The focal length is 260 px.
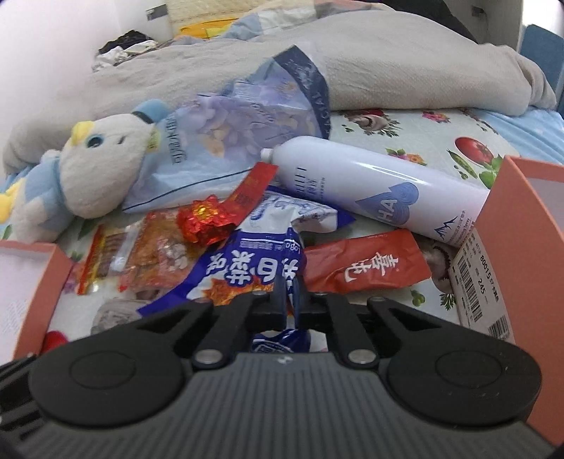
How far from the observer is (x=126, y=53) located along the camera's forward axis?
1.17m

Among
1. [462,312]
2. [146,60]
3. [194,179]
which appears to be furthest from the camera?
[146,60]

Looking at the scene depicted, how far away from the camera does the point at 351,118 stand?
1.238 ft

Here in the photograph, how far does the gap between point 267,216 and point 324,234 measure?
0.185ft

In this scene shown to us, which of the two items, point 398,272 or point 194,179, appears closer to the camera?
point 398,272

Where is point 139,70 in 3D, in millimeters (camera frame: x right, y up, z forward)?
(-311, 314, 425)

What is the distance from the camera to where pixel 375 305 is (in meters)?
0.08

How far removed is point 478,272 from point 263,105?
0.796 ft

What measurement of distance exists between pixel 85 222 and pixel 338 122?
0.39m

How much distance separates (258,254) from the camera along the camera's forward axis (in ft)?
0.60

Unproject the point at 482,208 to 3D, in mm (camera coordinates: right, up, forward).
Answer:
(133, 6, 140)

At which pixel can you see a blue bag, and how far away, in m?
(247, 268), 0.176 m

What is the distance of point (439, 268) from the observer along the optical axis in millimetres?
198

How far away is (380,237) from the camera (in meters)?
0.20

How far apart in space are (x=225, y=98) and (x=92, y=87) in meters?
0.41

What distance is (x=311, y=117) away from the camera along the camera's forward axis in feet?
0.82

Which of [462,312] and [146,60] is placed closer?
[462,312]

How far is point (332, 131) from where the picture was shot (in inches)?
13.79
